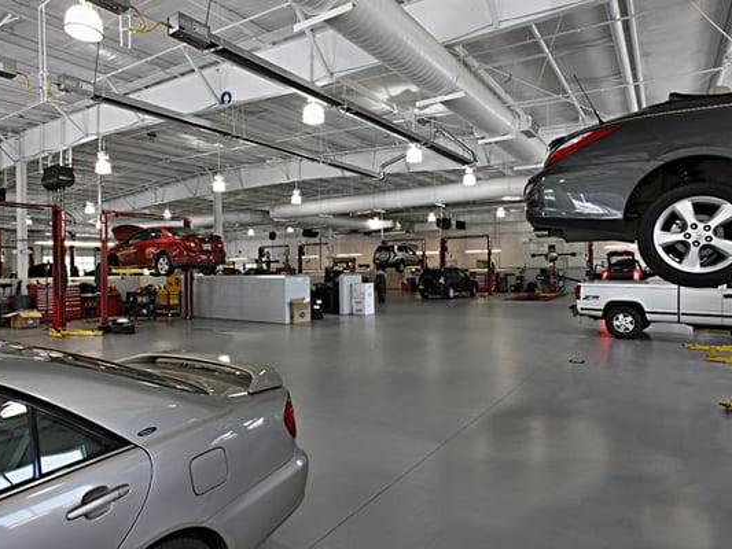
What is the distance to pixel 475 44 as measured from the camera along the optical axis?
7.11 metres

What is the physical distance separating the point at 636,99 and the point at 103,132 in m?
10.2

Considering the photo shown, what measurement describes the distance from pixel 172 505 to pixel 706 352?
8.13 meters

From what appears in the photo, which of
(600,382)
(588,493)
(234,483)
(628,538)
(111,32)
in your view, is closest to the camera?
(234,483)

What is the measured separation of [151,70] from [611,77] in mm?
7941

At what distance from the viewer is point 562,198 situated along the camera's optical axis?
307 centimetres

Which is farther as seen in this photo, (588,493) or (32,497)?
(588,493)

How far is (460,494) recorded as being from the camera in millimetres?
2783

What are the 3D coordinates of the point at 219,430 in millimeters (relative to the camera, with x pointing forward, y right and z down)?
(1568, -494, 523)

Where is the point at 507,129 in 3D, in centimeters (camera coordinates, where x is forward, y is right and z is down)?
(798, 237, -243)

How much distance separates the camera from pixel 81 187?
56.4ft

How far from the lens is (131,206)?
62.1ft

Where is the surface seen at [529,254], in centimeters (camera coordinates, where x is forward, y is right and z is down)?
(2605, 893, -109)

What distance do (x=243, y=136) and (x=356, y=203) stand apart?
8.51 meters

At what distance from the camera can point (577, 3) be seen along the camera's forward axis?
4.87 metres

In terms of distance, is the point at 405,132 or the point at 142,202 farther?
the point at 142,202

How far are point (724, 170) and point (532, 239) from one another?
24.2 m

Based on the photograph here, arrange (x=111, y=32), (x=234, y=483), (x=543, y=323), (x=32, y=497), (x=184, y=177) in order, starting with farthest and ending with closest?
(x=184, y=177), (x=543, y=323), (x=111, y=32), (x=234, y=483), (x=32, y=497)

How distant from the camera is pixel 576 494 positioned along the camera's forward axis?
2.79 metres

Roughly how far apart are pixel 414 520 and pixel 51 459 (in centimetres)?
185

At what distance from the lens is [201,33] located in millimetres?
4639

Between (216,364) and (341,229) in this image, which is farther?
(341,229)

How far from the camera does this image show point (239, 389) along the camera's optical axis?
75.8 inches
